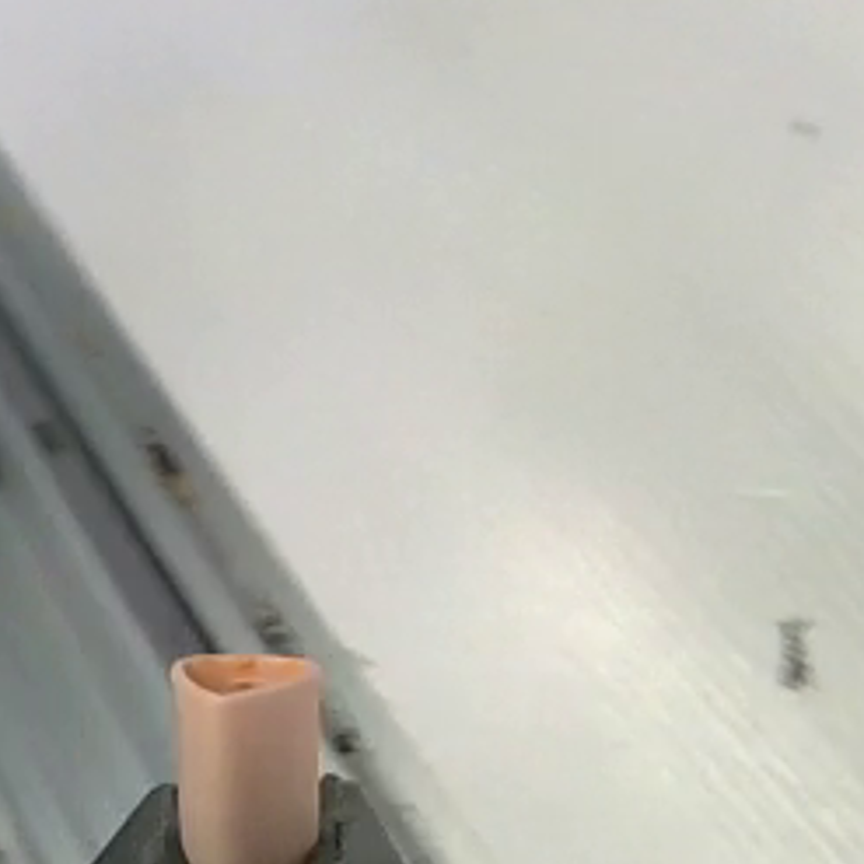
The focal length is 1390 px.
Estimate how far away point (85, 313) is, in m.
0.358
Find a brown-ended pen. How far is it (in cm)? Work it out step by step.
Pixel: (246, 711)
Endpoints: (183, 836), (316, 836)
Size in the image = 316 - 183 = 133 px
Actual size ≈ 1.2 cm
Depth = focal length · actual size / size in the image = 1390 · 1.2 / 133 = 12.5 cm
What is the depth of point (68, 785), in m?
0.343
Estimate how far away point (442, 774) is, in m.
0.274
